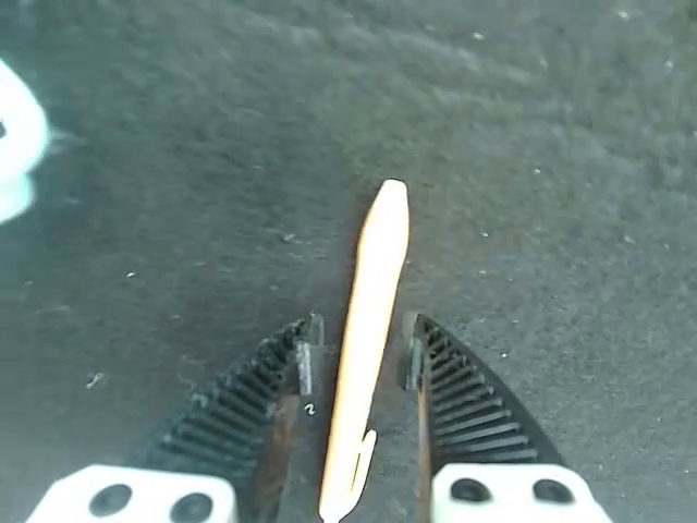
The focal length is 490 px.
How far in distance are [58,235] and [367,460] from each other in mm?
125

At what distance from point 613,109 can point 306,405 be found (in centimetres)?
12.6

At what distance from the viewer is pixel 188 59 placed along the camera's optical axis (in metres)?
0.12

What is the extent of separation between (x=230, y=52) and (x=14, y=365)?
12.8 centimetres

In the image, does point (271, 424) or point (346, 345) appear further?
point (346, 345)

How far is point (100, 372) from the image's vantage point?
16.4 centimetres

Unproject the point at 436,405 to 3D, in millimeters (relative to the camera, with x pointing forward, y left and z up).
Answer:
(99, -15, -29)

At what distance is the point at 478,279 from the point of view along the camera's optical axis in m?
0.14

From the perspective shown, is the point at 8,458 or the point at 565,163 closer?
the point at 565,163

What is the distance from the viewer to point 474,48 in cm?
11.2

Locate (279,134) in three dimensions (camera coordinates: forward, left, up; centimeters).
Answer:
(12.3, 2.1, 3.2)

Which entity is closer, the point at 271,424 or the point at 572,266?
the point at 271,424

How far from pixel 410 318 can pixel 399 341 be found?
13 mm

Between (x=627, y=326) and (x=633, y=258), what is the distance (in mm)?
23

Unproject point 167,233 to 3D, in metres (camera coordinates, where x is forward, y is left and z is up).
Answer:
(0.138, 0.055, 0.008)

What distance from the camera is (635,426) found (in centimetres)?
16.7

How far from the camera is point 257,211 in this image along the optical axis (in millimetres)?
134

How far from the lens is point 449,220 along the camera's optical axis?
13.3 cm

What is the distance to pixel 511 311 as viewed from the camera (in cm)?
14.6

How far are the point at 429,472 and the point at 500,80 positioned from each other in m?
0.09

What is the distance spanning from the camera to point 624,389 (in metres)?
0.16
